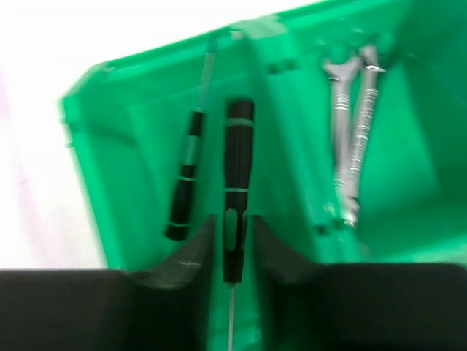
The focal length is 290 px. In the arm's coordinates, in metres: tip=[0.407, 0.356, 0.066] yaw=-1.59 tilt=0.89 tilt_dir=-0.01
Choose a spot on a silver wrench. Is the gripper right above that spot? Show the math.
Silver wrench: at (368, 91)
Going straight down, the gripper lands at: (233, 222)
Error right in the picture ≈ 0.104 m
Error up in the picture ≈ 0.092 m
Picture right, in the arm's axes = (cos(yaw), sin(yaw)) = (cos(-1.59), sin(-1.59)) = (-0.019, -1.000)
Picture up, in the arm's axes = (-sin(yaw), cos(yaw)) = (1.000, -0.019)
Move = error right · picture right + error up · picture up = 0.104 · (-0.019, -1.000) + 0.092 · (1.000, -0.019) = (0.090, -0.106) m
Goal = tip + move = (0.407, 0.356) + (0.090, -0.106) = (0.497, 0.250) m
Distance to move = √(0.090² + (-0.106)²) = 0.139 m
Lined up (within 0.02 m)? 0.139 ≥ 0.02, so no
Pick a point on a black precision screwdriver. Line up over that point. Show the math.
Black precision screwdriver: at (182, 202)
Going straight down, the gripper lands at: (233, 222)
Error right in the picture ≈ -0.037 m
Error up in the picture ≈ 0.009 m
Picture right, in the arm's axes = (cos(yaw), sin(yaw)) = (cos(-1.59), sin(-1.59)) = (-0.019, -1.000)
Picture up, in the arm's axes = (-sin(yaw), cos(yaw)) = (1.000, -0.019)
Move = error right · picture right + error up · picture up = -0.037 · (-0.019, -1.000) + 0.009 · (1.000, -0.019) = (0.010, 0.037) m
Goal = tip + move = (0.407, 0.356) + (0.010, 0.037) = (0.417, 0.393) m
Distance to move = √(0.010² + 0.037²) = 0.038 m
Lined up before the move (within 0.02 m)? 0.038 ≥ 0.02, so no
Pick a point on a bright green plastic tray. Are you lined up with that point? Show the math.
Bright green plastic tray: at (128, 107)
Going straight down, the gripper lands at: (233, 222)
Error right in the picture ≈ -0.083 m
Error up in the picture ≈ 0.082 m
Picture right, in the arm's axes = (cos(yaw), sin(yaw)) = (cos(-1.59), sin(-1.59)) = (-0.019, -1.000)
Picture up, in the arm's axes = (-sin(yaw), cos(yaw)) = (1.000, -0.019)
Move = error right · picture right + error up · picture up = -0.083 · (-0.019, -1.000) + 0.082 · (1.000, -0.019) = (0.084, 0.081) m
Goal = tip + move = (0.407, 0.356) + (0.084, 0.081) = (0.491, 0.437) m
Distance to move = √(0.084² + 0.081²) = 0.117 m
Lined up (within 0.02 m)? 0.117 ≥ 0.02, so no
